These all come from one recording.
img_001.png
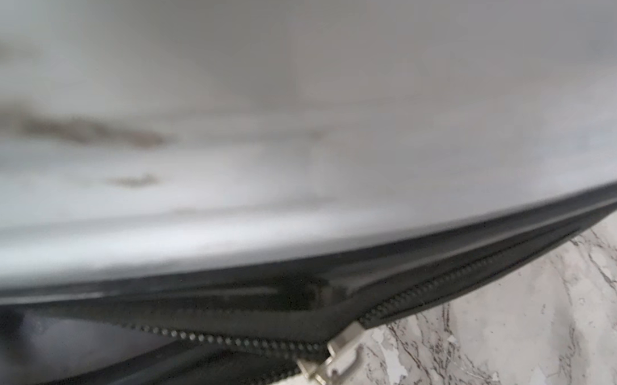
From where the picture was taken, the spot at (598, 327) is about 26.3 cm away.
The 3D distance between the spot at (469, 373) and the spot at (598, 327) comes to 11.4 cm.
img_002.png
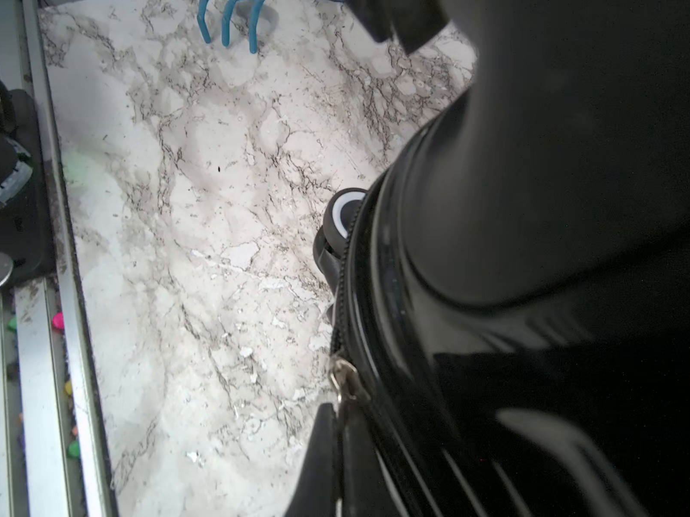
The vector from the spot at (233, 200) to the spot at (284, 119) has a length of 10.5 cm.
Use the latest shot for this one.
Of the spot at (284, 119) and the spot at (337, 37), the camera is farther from the spot at (337, 37).
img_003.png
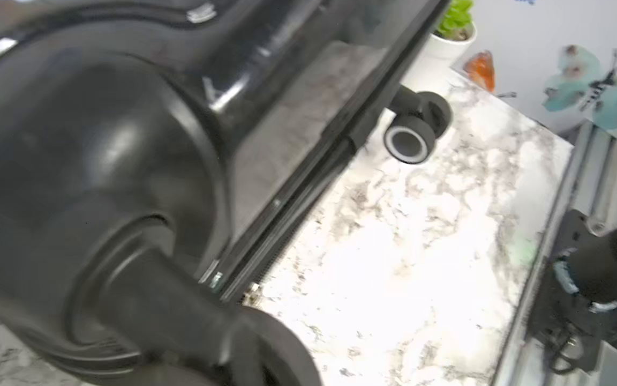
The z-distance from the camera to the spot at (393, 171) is 49.2 cm.
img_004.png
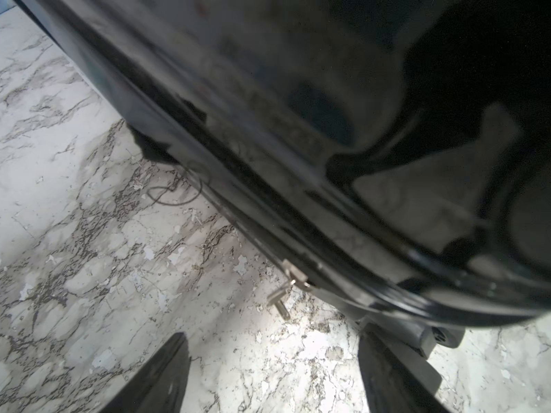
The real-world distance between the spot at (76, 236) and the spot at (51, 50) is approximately 22.0 cm.
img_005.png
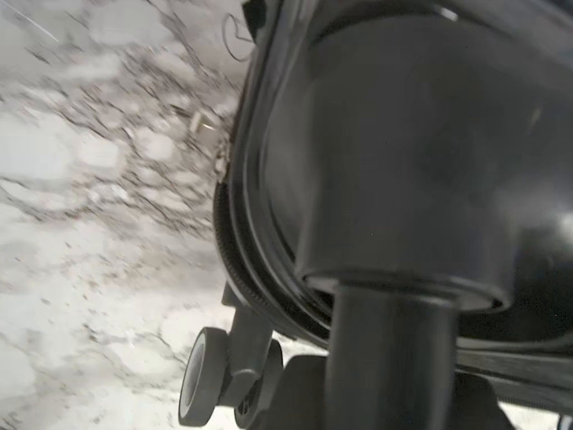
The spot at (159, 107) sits 34.5 cm from the camera.
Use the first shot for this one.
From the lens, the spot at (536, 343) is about 24.8 cm away.
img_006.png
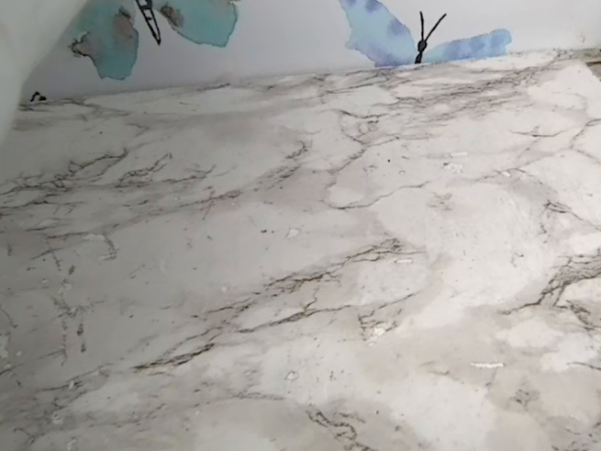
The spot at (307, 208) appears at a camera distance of 33.3 cm.
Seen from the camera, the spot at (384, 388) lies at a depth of 23.7 cm.
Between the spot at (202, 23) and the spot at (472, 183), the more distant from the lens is the spot at (202, 23).
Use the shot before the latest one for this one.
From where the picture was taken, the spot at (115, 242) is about 34.1 cm away.
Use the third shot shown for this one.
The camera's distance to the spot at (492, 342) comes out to 40.2 cm.
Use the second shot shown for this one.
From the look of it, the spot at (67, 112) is 28.1 cm from the camera.
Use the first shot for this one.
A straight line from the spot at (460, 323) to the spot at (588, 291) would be 11.2 cm long.
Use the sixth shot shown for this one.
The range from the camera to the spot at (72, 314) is 29.3 cm.
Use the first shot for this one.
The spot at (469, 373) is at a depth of 23.3 cm.
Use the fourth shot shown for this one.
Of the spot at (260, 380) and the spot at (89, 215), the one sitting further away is the spot at (89, 215).
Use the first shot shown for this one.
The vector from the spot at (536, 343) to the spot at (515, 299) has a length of 3.1 cm.
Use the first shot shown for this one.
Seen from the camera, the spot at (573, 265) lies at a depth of 26.7 cm.
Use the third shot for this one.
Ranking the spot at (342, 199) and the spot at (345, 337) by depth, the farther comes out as the spot at (342, 199).
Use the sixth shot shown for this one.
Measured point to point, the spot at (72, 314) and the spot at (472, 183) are 20.2 cm apart.
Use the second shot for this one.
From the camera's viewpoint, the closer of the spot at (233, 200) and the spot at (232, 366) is the spot at (232, 366).
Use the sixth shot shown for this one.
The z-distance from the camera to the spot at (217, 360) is 26.1 cm.
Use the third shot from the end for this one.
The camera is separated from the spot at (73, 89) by 24.8 cm.
